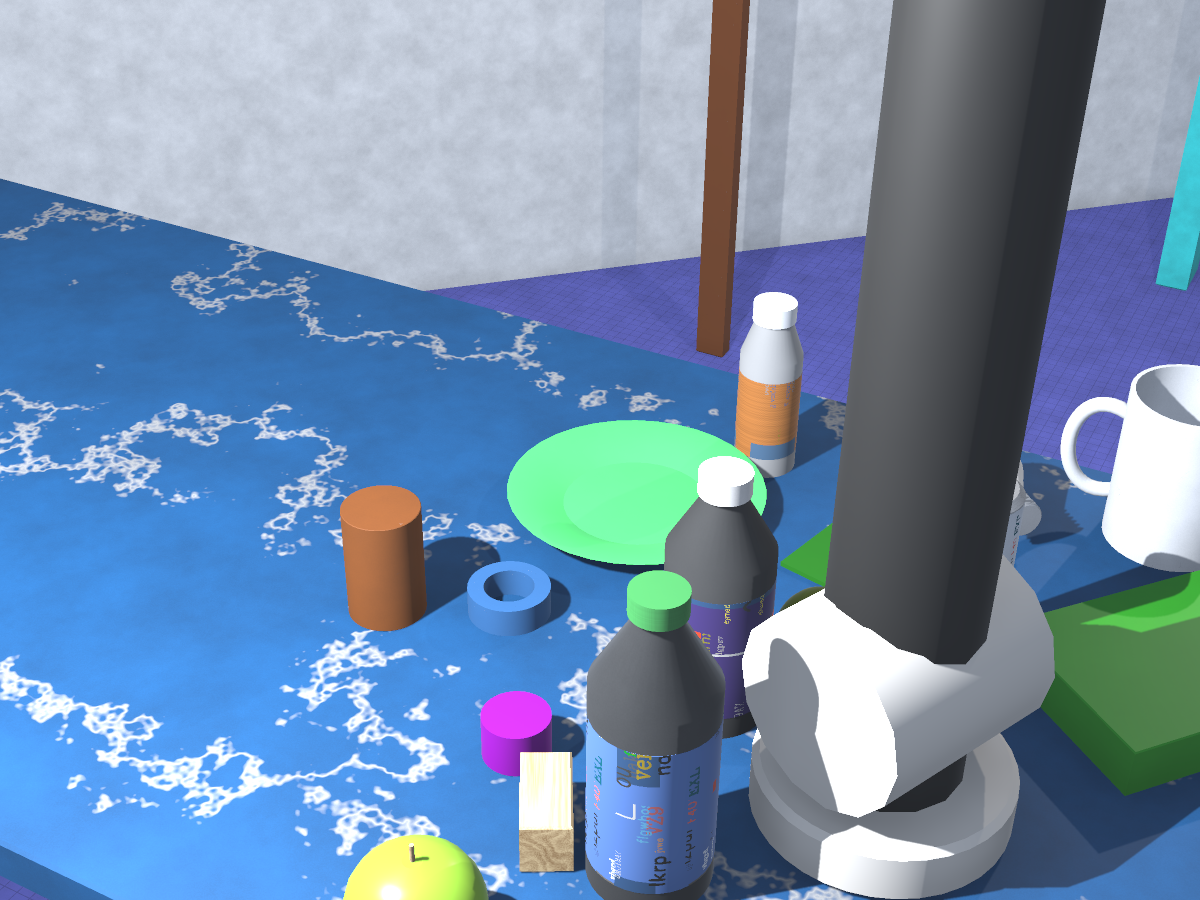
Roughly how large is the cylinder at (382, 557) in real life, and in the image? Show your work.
Actual size ~ 9.0 cm
Endpoints: (379, 485), (387, 630)
Apparent size = sqrt((387 - 379)**2 + (630 - 485)**2) = 145 px
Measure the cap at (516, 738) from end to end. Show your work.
Actual size ~ 4.7 cm
Endpoints: (516, 691), (516, 775)
Apparent size = 775 - 691 = 84 px
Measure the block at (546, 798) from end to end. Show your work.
Actual size ~ 6.3 cm
Endpoints: (546, 752), (546, 870)
Apparent size = 870 - 752 = 118 px
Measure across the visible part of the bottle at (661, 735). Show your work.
Actual size ~ 6.5 cm
Endpoints: (586, 733), (721, 737)
Apparent size = sqrt((721 - 586)**2 + (737 - 733)**2) = 135 px
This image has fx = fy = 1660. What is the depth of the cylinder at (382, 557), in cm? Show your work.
Distance from the camera = focal length * actual size / apparent size = 1660 * 9.0 / 145 = 103.0 cm
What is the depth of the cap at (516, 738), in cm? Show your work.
Distance from the camera = focal length * actual size / apparent size = 1660 * 4.7 / 84 = 92.9 cm
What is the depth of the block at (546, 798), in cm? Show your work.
Distance from the camera = focal length * actual size / apparent size = 1660 * 6.3 / 118 = 88.6 cm
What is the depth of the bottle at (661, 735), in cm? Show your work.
Distance from the camera = focal length * actual size / apparent size = 1660 * 6.5 / 135 = 79.9 cm
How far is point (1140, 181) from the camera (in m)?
3.760
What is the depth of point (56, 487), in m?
1.160
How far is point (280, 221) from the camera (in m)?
3.206
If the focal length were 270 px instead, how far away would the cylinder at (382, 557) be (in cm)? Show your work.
Distance from the camera = focal length * actual size / apparent size = 270 * 9.0 / 145 = 16.8 cm
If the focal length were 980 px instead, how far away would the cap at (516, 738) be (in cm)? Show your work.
Distance from the camera = focal length * actual size / apparent size = 980 * 4.7 / 84 = 54.8 cm
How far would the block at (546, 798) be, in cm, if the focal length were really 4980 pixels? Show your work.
Distance from the camera = focal length * actual size / apparent size = 4980 * 6.3 / 118 = 265.9 cm
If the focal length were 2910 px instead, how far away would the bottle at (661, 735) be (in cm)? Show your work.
Distance from the camera = focal length * actual size / apparent size = 2910 * 6.5 / 135 = 140.1 cm
